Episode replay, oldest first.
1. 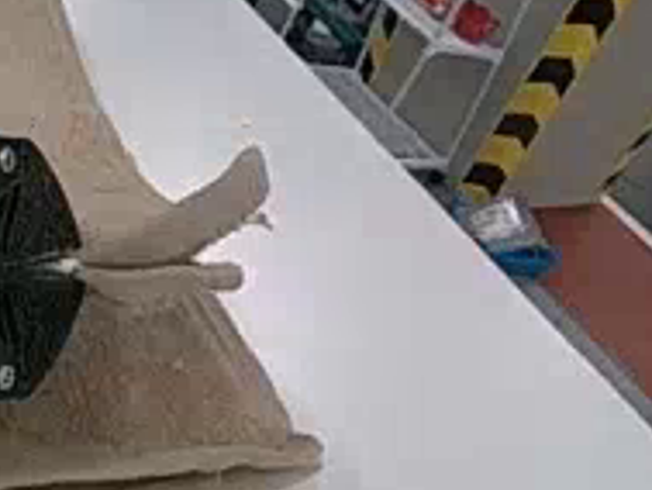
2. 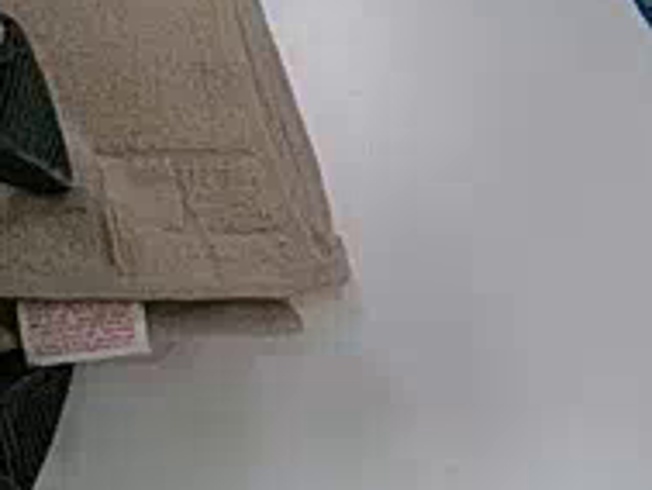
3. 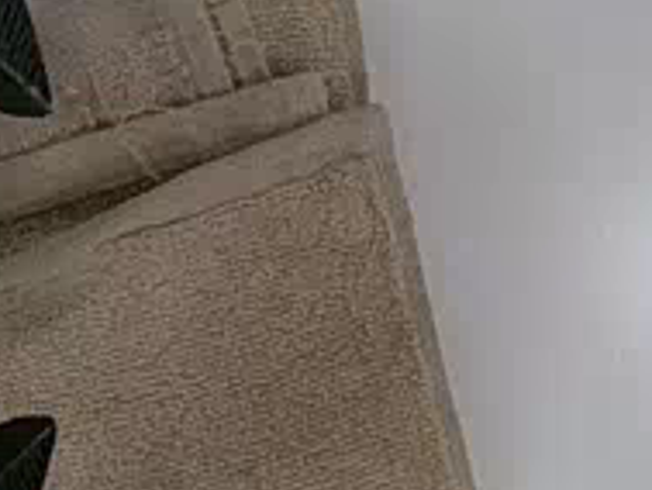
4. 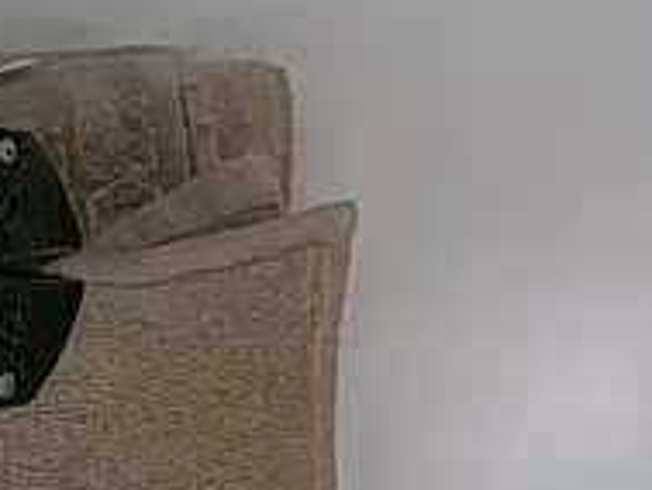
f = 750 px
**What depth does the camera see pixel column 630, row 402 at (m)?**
It's about 0.38 m away.

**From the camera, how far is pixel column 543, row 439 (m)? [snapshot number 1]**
0.37 m.

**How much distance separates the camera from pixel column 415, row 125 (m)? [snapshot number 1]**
Approximately 2.51 m.

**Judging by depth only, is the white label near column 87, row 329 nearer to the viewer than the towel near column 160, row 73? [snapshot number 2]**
yep

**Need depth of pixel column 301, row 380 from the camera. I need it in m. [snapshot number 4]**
It's roughly 0.26 m from the lens.

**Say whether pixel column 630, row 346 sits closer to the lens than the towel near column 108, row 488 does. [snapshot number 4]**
nope

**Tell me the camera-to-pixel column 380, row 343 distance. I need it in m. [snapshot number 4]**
Looks like 0.32 m.

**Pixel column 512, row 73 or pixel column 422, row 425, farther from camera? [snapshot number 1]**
Pixel column 512, row 73 is further.

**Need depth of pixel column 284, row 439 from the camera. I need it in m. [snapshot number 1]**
Roughly 0.29 m from the viewpoint.

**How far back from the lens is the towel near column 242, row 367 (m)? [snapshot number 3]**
It's about 0.22 m away.

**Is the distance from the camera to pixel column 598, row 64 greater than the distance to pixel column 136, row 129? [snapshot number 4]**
yep

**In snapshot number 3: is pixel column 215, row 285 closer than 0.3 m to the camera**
yep

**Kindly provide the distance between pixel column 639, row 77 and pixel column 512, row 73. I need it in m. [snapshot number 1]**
About 0.49 m.

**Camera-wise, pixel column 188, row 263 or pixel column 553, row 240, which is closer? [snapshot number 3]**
Pixel column 188, row 263 is nearer.

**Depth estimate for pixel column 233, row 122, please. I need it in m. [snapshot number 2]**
Depth: 0.25 m.

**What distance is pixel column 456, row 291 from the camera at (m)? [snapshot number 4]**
0.33 m or so.

